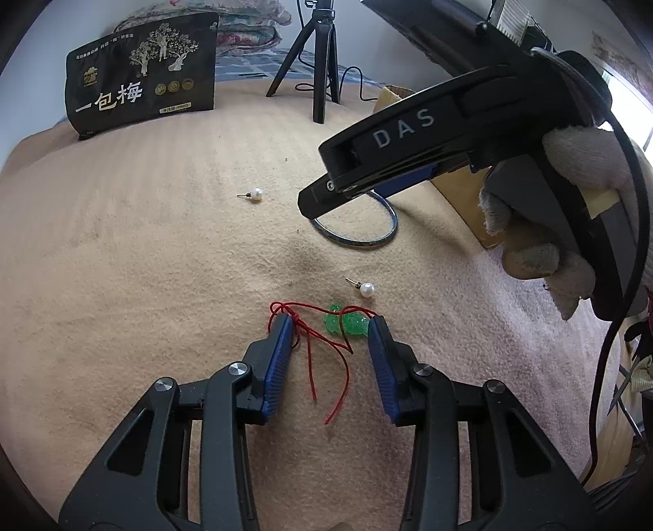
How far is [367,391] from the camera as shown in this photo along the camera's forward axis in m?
0.11

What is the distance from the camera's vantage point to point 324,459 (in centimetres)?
8.6

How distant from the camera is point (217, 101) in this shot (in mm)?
302

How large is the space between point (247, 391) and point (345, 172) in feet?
0.27

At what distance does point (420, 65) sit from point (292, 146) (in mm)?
2058

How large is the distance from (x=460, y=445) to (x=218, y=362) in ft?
0.45

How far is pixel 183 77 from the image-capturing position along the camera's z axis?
226 mm

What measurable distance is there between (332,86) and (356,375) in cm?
42.5

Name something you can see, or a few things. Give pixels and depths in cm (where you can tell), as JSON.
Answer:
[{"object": "bangle", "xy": [367, 235]}, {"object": "red cord", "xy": [310, 359]}, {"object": "green pendant", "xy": [345, 324], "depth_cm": 13.1}, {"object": "black tripod", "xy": [323, 61], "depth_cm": 26.7}, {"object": "black snack bag", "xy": [143, 70]}]

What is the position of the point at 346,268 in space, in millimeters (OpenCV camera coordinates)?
(12, 7, 154)

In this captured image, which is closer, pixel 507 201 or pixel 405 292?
pixel 507 201

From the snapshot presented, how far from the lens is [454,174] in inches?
8.46

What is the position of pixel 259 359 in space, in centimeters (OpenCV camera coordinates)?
(-2.5, 3.7, 8.5)

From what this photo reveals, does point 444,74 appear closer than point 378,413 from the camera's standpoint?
No

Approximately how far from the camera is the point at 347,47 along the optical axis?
1248 millimetres

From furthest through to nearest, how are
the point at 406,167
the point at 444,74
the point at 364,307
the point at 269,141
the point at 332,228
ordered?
the point at 444,74, the point at 269,141, the point at 332,228, the point at 364,307, the point at 406,167

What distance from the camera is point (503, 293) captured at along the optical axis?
173 millimetres

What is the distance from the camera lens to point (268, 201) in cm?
17.8
